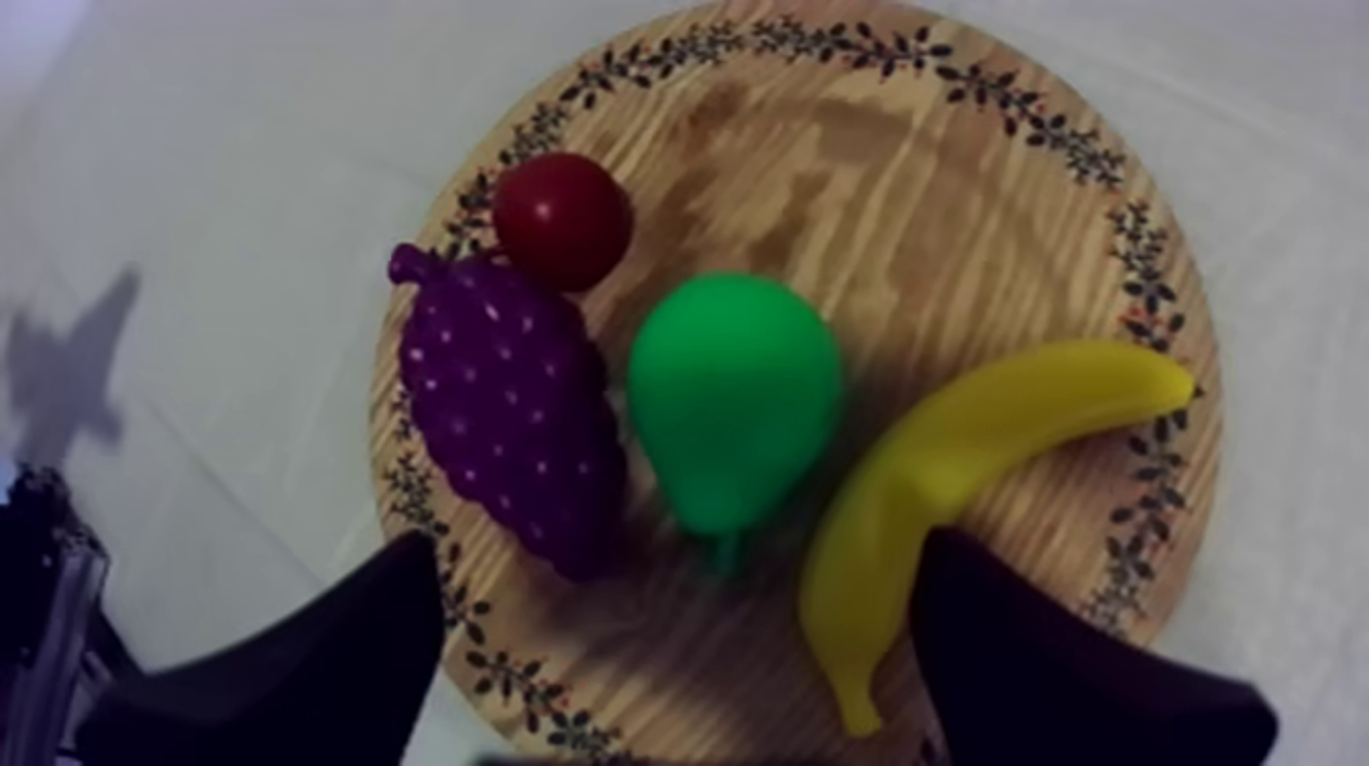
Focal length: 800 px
1. How wide is the small red fruit where the fingers would close on it? A rough figure will do. Tell me briefly.
Something like 52 millimetres.
2. how far apart the pear at (736, 398) and the banana at (958, 479)
A rough figure will do. Tell me briefly.
About 73 millimetres.
3. would the pear be more than 30 millimetres across
(Y/N)
Y.
4. Straight-line distance, the wooden board at (958, 202) to the small red fruit at (561, 221)? A rough figure will do. Tell me briefly.
~143 millimetres
5. From the camera's point of view, is the banana or the wooden board farther away? Tell me briefly.
The wooden board, by depth.
